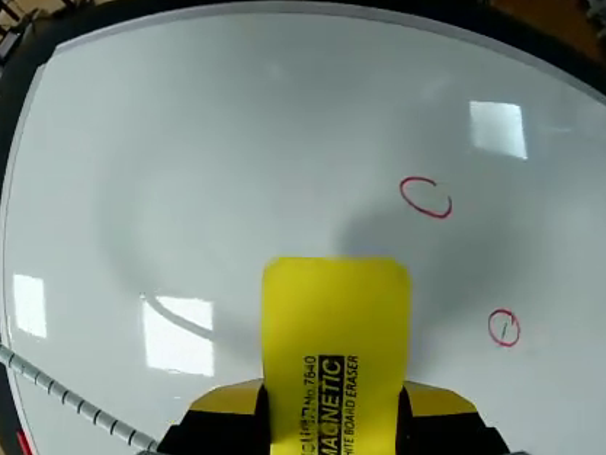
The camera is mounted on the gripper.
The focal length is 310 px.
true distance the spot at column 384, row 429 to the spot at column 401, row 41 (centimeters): 24.2
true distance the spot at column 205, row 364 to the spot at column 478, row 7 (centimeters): 38.0
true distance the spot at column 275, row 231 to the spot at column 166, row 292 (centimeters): 8.2
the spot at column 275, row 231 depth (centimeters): 18.3
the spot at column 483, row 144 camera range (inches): 7.3
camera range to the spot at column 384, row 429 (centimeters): 8.2
